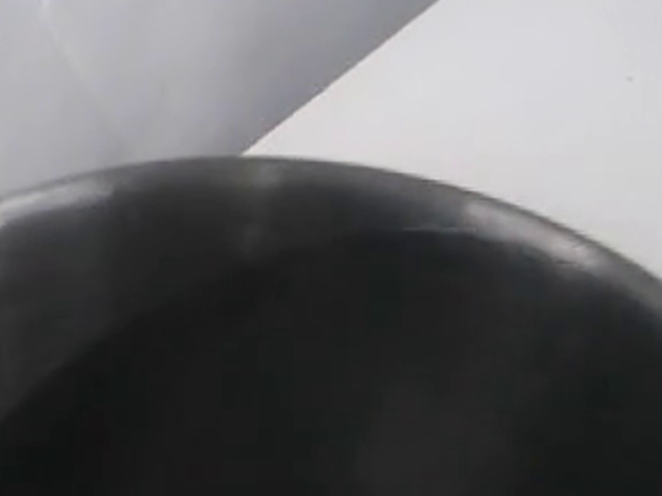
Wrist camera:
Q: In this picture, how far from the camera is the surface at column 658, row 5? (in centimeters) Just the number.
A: 49.3
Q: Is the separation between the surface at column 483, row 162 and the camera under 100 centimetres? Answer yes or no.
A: yes
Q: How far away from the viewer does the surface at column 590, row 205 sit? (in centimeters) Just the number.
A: 43.1
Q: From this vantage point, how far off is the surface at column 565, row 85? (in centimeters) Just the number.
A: 47.8
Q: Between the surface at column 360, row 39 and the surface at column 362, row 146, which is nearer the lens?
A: surface at column 362, row 146
